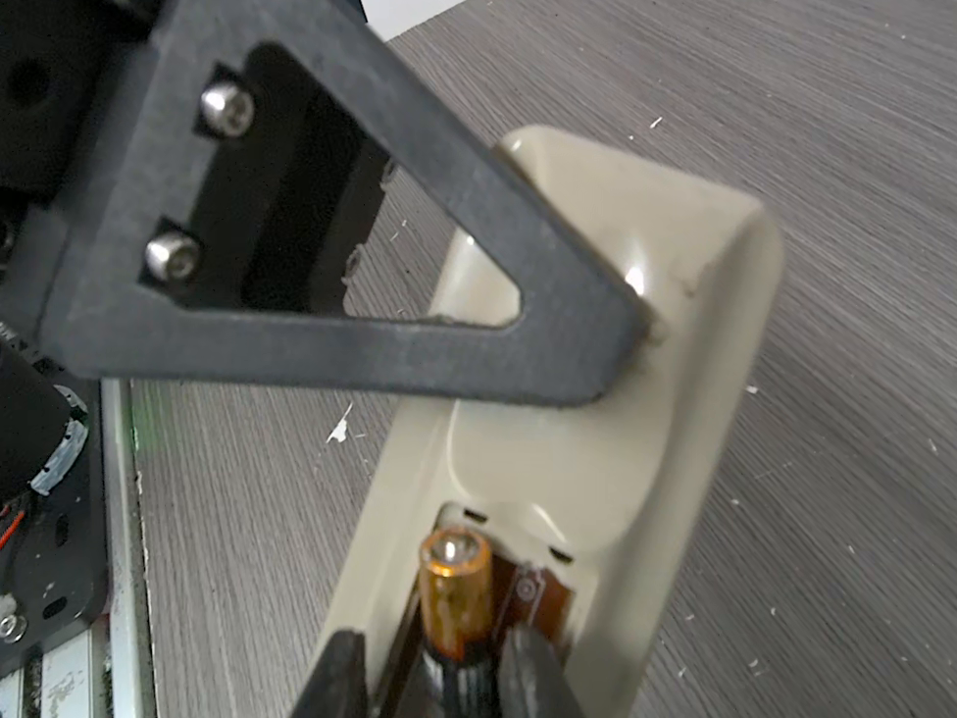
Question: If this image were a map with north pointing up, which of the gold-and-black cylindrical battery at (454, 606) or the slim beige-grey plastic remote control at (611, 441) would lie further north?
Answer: the slim beige-grey plastic remote control

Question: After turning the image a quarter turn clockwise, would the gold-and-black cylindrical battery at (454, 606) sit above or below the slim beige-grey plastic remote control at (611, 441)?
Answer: above

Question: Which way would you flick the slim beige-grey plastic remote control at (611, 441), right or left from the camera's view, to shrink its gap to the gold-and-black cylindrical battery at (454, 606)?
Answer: left

